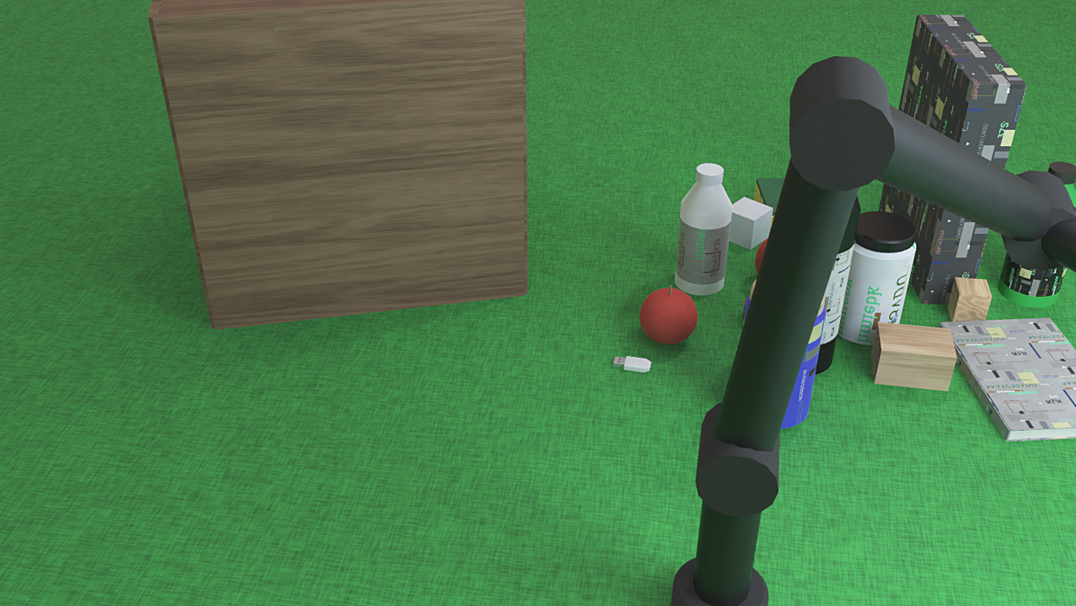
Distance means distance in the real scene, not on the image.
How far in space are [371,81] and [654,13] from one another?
1097 mm

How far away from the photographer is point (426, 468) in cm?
105.4

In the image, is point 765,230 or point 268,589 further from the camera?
point 765,230

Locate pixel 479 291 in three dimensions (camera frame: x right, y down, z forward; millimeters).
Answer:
(-67, -13, 1284)

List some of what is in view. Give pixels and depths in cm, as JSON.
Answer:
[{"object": "box", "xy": [966, 112], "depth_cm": 114.8}, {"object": "book", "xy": [1020, 375], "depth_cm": 114.9}]

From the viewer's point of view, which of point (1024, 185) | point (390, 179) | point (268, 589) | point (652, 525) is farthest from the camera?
point (390, 179)

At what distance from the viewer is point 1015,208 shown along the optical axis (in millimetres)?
814

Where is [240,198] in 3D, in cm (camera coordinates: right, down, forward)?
(-31.2, -10.9, 116.0)

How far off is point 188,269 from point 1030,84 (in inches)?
53.35

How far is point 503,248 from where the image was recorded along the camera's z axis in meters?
1.257

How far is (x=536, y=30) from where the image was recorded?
2.017 m

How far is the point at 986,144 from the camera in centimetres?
116.8

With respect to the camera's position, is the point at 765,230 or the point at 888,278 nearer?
the point at 888,278

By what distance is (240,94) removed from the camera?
1098 mm

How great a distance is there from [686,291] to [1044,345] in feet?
1.286

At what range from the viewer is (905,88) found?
1.340m

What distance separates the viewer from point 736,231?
4.546 feet

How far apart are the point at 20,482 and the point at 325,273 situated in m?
0.374
